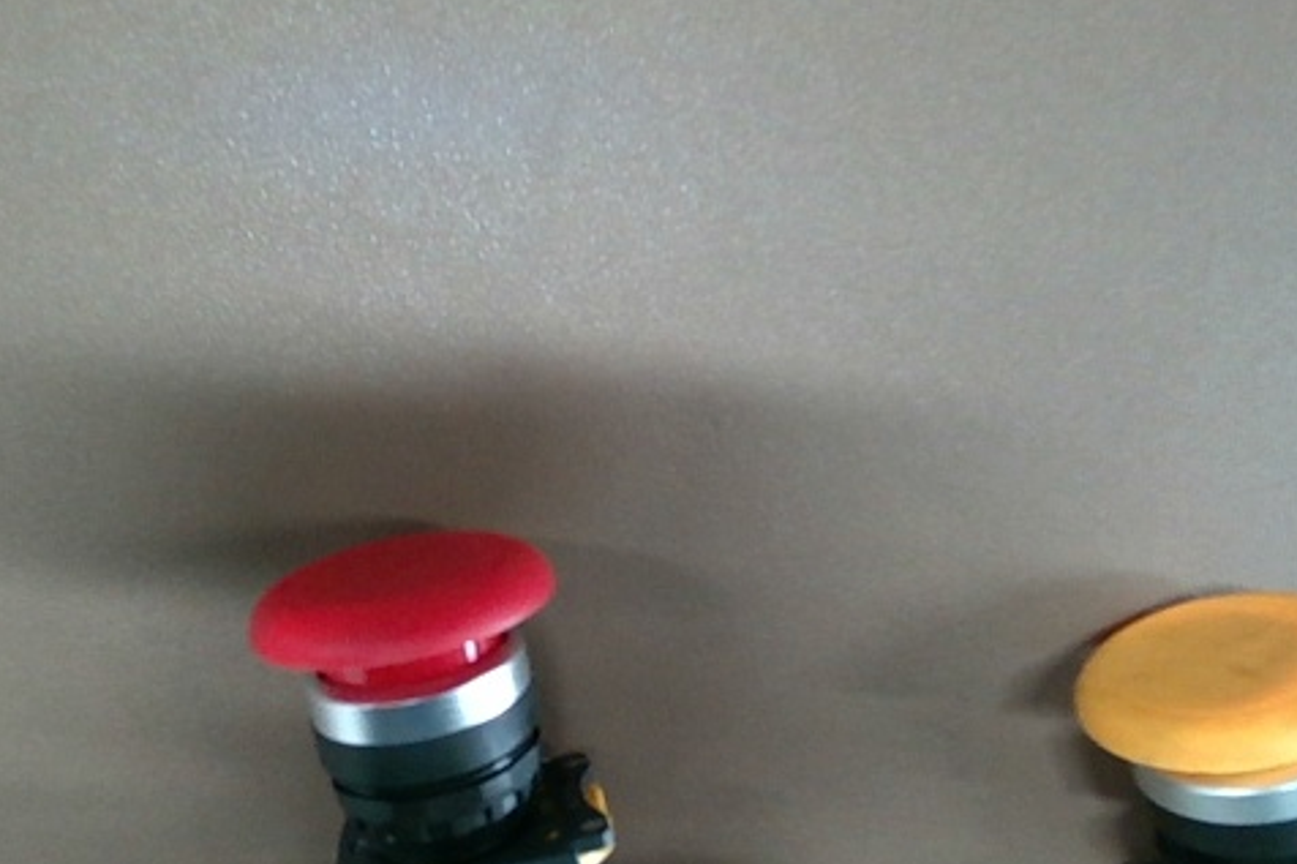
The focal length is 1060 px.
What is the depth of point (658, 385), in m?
0.15
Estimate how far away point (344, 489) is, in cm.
15.0
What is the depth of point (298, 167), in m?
0.14
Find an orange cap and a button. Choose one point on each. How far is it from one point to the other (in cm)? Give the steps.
Orange cap: pixel (1246, 680), depth ≈ 14.0 cm
Button: pixel (410, 606), depth ≈ 12.7 cm
Difference in the image plane ≈ 11.1 cm
Depth difference = 14.0 − 12.7 = 1.3 cm
Straight-line distance = √(difference in the image plane² + depth difference²) = √(11.1² + 1.3²) = 11.2 cm
